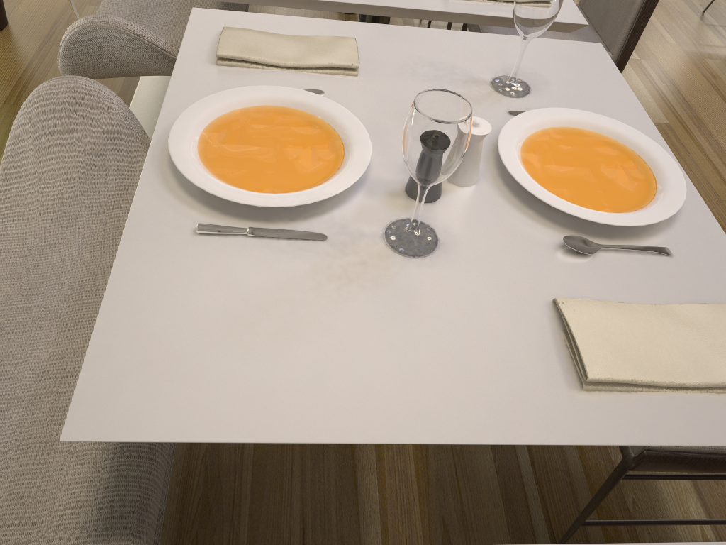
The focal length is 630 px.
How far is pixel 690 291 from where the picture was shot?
3.02ft

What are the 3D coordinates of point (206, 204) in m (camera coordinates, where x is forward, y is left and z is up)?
(0.93, 0.23, 0.06)

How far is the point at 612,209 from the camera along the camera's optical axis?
3.29 ft

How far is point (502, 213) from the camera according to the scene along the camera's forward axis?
100cm

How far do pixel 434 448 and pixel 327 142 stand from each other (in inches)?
33.6

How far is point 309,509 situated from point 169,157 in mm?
844

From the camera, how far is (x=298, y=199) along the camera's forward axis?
0.91 metres

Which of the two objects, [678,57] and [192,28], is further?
[678,57]

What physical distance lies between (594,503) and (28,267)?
46.6 inches

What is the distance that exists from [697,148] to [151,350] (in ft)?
8.37

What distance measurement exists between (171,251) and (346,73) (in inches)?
22.0

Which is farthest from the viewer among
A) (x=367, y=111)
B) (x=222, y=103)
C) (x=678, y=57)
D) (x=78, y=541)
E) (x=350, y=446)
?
(x=678, y=57)

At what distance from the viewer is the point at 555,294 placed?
884mm

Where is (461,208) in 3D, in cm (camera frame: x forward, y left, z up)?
(99, -16, 6)

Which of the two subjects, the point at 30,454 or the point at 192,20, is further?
the point at 192,20

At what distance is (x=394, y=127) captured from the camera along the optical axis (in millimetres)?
1128

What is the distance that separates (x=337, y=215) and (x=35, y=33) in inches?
91.6

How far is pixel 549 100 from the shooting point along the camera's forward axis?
126 cm

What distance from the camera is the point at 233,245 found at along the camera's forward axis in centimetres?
88

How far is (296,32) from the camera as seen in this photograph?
1335mm

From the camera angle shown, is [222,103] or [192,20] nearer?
[222,103]

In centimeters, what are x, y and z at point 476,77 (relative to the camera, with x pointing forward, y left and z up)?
(129, -23, 35)

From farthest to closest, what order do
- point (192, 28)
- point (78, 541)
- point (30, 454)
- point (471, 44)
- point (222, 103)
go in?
point (471, 44) > point (192, 28) > point (222, 103) > point (30, 454) > point (78, 541)
